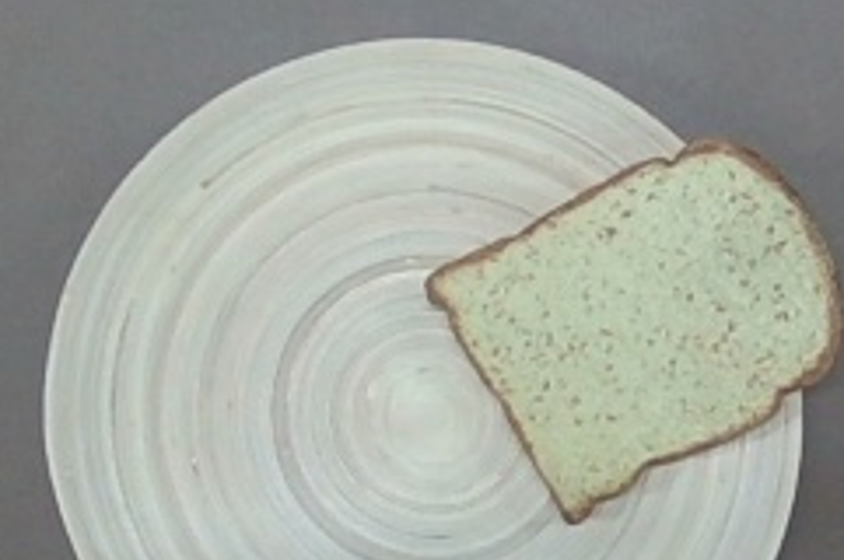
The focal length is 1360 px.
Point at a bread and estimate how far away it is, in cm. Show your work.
Pixel: (646, 327)
Opposite edges: (498, 401), (821, 231)
Size in pixels = sqrt((821 - 498)^2 + (401 - 231)^2) = 365 px
True size: about 14.2 cm
Distance from the camera = focal length * true size / size in pixels = 1360 * 14.2 / 365 = 52.9 cm
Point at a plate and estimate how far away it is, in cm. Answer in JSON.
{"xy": [288, 460], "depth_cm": 56.4}
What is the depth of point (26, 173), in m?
0.55
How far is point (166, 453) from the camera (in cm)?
55.2
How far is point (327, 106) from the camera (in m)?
0.52
